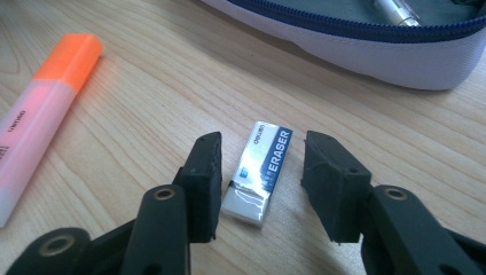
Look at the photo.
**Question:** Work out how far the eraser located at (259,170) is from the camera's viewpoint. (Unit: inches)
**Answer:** It's about 4.0 in away.

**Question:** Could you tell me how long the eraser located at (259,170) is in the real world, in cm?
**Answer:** Around 4.4 cm long.

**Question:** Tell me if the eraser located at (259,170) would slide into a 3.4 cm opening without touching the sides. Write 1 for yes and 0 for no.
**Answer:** 1

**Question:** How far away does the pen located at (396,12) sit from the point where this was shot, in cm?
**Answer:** Its depth is about 13.7 cm.

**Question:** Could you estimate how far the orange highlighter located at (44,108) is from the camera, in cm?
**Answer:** Maybe 12.7 cm.

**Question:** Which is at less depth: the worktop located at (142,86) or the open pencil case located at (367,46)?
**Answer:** Pretty sure it's the open pencil case.

